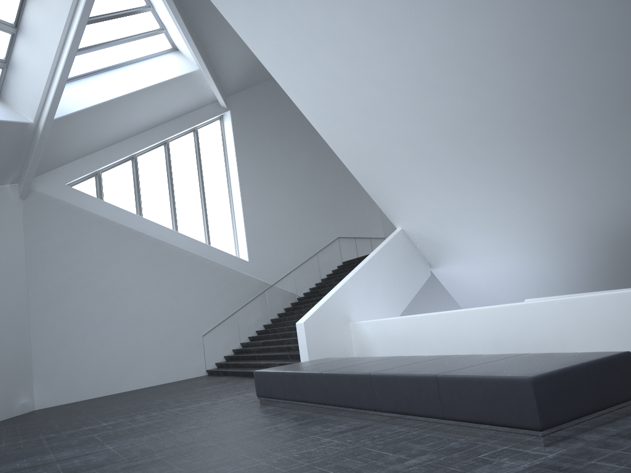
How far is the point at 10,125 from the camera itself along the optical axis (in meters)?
12.6

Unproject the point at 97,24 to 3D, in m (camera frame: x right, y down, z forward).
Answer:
(-5.75, -5.57, 14.38)

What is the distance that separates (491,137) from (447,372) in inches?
253

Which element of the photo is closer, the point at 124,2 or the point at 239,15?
the point at 239,15

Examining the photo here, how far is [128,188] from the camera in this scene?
58.5 feet

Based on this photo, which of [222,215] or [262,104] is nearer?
[222,215]

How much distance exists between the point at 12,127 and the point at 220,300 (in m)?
8.58

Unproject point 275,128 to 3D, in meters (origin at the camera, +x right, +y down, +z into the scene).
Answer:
(-1.63, -4.45, 22.47)

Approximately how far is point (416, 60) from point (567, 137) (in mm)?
2985

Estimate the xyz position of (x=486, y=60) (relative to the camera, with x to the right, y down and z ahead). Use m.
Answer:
(2.82, -2.91, 9.02)

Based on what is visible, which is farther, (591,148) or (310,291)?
(310,291)

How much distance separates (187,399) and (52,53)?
27.2ft

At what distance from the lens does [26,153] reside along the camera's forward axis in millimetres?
14090

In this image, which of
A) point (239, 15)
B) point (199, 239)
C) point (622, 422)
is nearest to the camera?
point (622, 422)

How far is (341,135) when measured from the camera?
1410 cm

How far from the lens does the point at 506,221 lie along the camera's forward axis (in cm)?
1312

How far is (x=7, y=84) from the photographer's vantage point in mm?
13084

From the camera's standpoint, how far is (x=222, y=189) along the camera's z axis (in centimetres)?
2060

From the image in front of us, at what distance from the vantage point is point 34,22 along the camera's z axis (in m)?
12.1

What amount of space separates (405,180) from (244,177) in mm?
8223

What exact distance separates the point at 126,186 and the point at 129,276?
3123mm

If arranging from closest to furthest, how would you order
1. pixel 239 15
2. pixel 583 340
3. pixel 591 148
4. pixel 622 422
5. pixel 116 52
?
1. pixel 622 422
2. pixel 583 340
3. pixel 591 148
4. pixel 239 15
5. pixel 116 52

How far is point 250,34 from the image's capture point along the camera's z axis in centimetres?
1240
